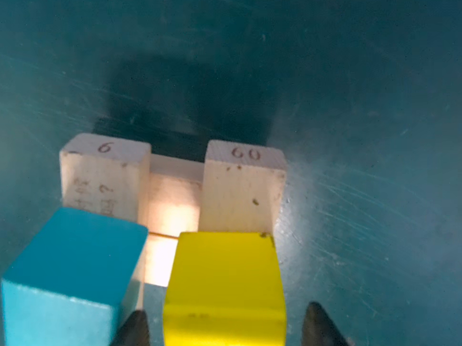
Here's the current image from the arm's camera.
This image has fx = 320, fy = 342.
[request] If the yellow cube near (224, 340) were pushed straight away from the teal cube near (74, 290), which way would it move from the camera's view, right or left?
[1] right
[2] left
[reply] [1]
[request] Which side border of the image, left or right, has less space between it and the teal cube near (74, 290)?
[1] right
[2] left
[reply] [2]
